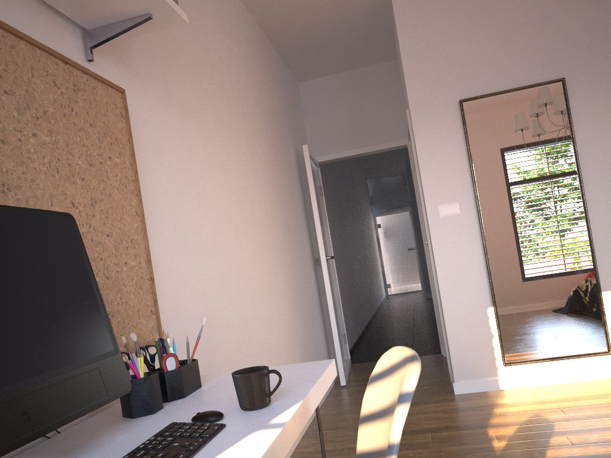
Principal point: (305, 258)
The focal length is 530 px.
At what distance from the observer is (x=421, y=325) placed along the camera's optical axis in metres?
7.26

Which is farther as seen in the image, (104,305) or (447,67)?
(447,67)

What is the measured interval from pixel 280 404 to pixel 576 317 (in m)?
3.02

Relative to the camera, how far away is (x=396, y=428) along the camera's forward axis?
0.71 meters

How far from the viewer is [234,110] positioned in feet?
10.0

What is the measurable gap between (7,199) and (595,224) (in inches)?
137

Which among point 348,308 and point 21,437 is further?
point 348,308

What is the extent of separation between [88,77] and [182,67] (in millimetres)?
911

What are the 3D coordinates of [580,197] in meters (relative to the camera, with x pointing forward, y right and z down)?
(3.51, 1.82, -0.40)

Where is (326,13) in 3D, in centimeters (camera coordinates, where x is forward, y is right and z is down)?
(399, 16, -185)

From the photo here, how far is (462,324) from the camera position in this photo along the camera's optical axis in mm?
3680

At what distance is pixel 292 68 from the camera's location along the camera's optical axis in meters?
4.97

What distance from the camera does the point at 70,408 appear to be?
0.95 metres

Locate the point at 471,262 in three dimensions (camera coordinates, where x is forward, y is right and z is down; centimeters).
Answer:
(366, 115, 3)

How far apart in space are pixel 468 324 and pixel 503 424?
34.0 inches

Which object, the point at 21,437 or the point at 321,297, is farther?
the point at 321,297

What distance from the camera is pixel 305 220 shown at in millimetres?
4609

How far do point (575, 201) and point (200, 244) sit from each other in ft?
8.51

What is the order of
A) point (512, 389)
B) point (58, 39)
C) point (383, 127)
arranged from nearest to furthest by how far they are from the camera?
point (58, 39), point (512, 389), point (383, 127)

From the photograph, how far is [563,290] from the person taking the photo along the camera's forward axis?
3531 millimetres

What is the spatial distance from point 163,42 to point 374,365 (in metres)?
3.70

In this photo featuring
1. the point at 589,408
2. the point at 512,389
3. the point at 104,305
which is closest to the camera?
the point at 104,305

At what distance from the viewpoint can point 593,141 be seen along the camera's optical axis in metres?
3.50
